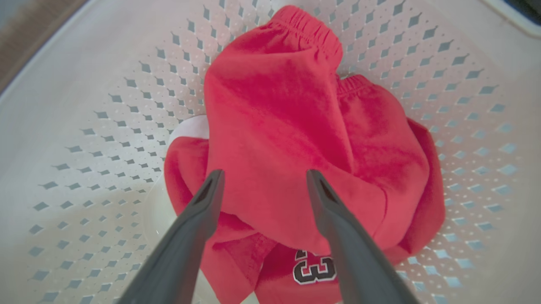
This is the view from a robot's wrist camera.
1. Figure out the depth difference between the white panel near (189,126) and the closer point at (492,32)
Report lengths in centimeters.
8.2
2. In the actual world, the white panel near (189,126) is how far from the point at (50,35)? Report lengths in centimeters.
11.0
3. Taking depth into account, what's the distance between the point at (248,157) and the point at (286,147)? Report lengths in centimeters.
2.4
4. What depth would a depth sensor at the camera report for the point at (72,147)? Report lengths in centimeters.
11.5
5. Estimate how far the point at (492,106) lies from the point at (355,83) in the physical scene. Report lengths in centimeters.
8.4
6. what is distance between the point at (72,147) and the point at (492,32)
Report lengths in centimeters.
24.0
